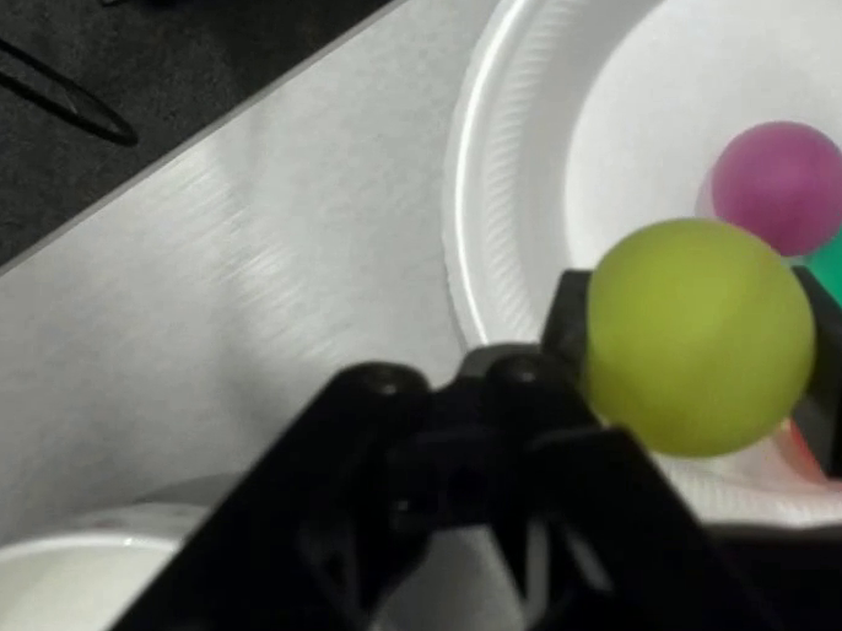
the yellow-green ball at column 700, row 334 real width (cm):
3.8
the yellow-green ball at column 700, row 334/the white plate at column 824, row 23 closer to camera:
yellow-green ball
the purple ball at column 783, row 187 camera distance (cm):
24.9
